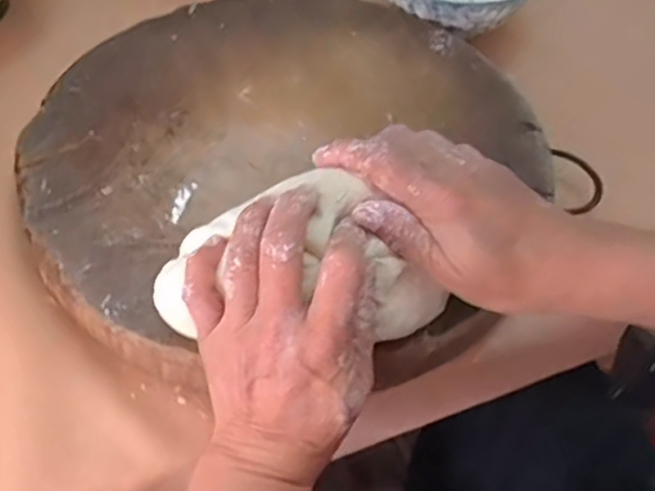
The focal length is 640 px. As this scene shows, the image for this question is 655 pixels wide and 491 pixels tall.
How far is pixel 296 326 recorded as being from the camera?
295 millimetres

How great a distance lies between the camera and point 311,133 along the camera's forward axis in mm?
460

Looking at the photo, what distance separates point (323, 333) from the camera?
289 mm

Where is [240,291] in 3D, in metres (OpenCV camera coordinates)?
(-0.041, 0.021, 0.296)

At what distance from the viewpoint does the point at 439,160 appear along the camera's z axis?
0.335 meters

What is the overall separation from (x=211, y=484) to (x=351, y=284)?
0.371 ft

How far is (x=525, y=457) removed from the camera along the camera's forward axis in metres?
0.492

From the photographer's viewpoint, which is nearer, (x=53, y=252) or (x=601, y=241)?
(x=601, y=241)

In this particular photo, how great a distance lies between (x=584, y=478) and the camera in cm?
47.9

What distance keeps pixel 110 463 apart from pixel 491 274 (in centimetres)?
22.2

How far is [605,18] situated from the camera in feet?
2.377

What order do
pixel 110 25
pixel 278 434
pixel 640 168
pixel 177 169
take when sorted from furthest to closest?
1. pixel 640 168
2. pixel 110 25
3. pixel 177 169
4. pixel 278 434

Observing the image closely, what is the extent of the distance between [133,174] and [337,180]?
0.164 m

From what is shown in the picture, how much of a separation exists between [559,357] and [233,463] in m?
0.295

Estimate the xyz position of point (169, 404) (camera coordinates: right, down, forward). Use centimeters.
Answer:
(-9.3, 9.3, 36.8)

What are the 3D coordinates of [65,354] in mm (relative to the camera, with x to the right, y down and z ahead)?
(-156, 65, 370)

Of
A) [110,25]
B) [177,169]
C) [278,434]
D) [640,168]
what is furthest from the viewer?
[640,168]

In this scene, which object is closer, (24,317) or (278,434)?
(278,434)

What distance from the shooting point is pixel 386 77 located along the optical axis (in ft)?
1.650

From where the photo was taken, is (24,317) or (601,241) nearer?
(601,241)

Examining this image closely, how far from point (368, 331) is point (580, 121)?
58.5 cm

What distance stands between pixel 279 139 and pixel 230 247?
17.3 cm

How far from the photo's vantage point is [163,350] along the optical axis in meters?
0.349
